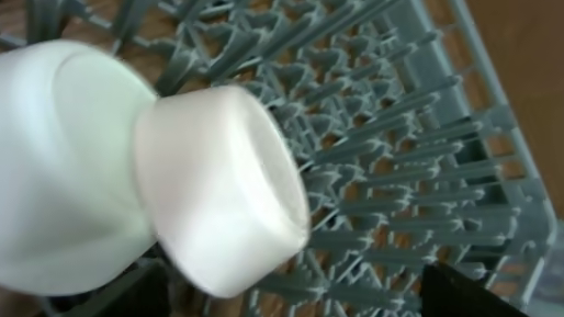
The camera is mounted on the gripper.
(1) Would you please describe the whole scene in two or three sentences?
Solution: Two plain white, rounded pieces that look like cups or bowls sit on the left side of a grey-blue rack with rows of prongs. A brown surface shows through the gaps in the rack and beyond its edge. Dark, blurry shapes, probably the gripper's fingers, appear along the bottom of the photo.
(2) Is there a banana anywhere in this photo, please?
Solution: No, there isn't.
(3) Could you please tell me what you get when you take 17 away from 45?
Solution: Taking 17 away from 45 leaves 28.
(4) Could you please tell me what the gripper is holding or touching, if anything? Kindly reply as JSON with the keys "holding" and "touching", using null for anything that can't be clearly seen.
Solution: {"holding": null, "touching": null}
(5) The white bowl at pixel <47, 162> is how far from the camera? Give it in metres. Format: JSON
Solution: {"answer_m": 0.128}
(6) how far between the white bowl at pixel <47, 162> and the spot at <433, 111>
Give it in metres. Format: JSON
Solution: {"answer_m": 0.397}
